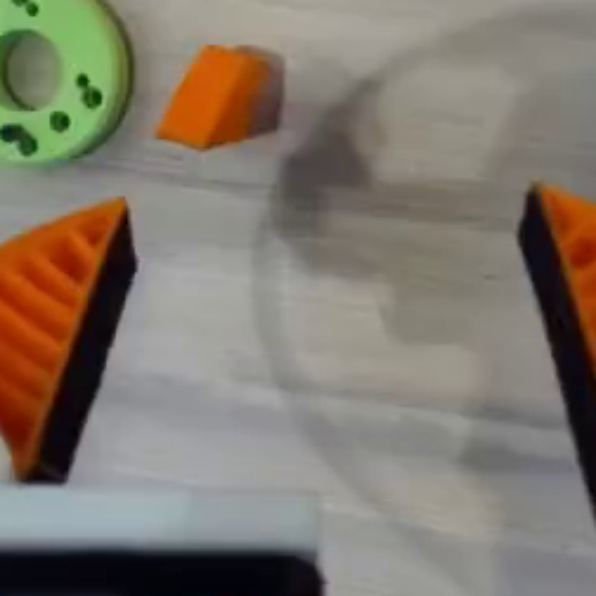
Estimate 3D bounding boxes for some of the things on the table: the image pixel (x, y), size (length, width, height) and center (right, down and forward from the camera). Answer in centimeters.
orange plastic block: [216, 102]; [3.9, 2.5, 9.2]; [-3.2, -8.4, 35.5] cm

